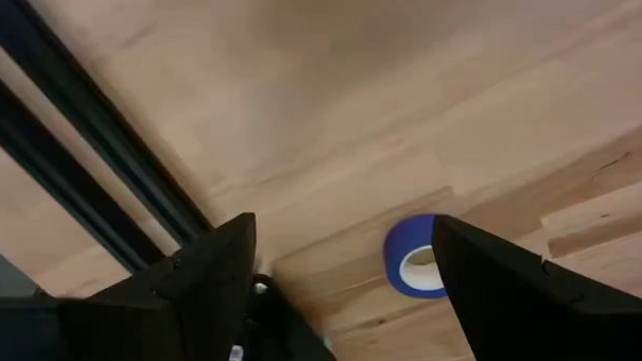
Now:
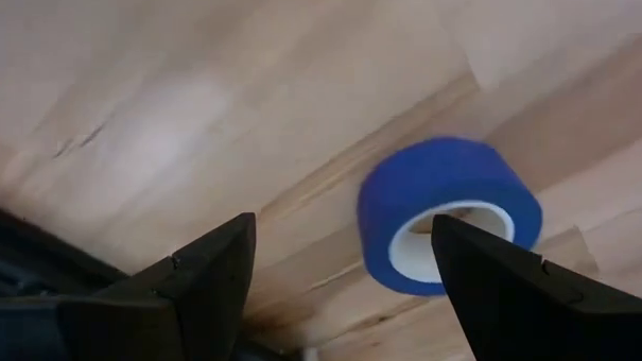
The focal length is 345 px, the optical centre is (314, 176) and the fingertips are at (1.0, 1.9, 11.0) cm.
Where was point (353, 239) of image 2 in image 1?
[378, 261]
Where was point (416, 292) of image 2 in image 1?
[420, 296]
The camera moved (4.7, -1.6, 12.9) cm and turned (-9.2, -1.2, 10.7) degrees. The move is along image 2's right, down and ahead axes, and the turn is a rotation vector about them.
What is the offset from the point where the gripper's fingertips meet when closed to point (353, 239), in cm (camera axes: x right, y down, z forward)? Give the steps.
Same point in image 1: (378, 261)
Lens distortion: small
Without the rotation = (378, 261) rotated by (9.2, 1.2, -10.7) degrees = (393, 191)
Shift in y = 191 - 239 = -48 px
Pixels from centre = 191 - 176 = 15 px
Depth = (focal length * move down - pixels from centre * move ahead) / shift = (345 * (-1.6) - 15 * 12.9) / (-48) = (-552 - 193.5) / (-48) = -745.5 / (-48) = 15.5 cm
Right of the camera = (x - centre x) * depth / focal length = (353 - 314) * 15.5 / 345 = 1.8 cm
Down from the camera = (y - centre y) * depth / focal length = (239 - 176) * 15.5 / 345 = 2.8 cm
Offset = (right, down, depth) - fingertips = (1.8, 2.8, 15.5) - (1.0, 1.9, 11.0) = (0.8, 0.9, 4.5) cm
Would closing now pinch that exact spot? no
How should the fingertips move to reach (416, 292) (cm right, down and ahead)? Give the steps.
Same point in image 1: (420, 296)
Lens distortion: small
Without the rotation = (420, 296) rotated by (9.2, 1.2, -10.7) degrees = (439, 216)
Shift in y = 216 - 292 = -76 px
Pixels from centre = 216 - 176 = 40 px
Depth = (focal length * move down - pixels from centre * move ahead) / shift = (345 * (-1.6) - 40 * 12.9) / (-76) = (-552 - 516) / (-76) = -1068 / (-76) = 14.1 cm
Right of the camera = (x - centre x) * depth / focal length = (416 - 314) * 14.1 / 345 = 4.2 cm
Down from the camera = (y - centre y) * depth / focal length = (292 - 176) * 14.1 / 345 = 4.7 cm
Offset = (right, down, depth) - fingertips = (4.2, 4.7, 14.1) - (1.0, 1.9, 11.0) = (3.2, 2.8, 3.1) cm
Would closing now pinch that exact spot? no
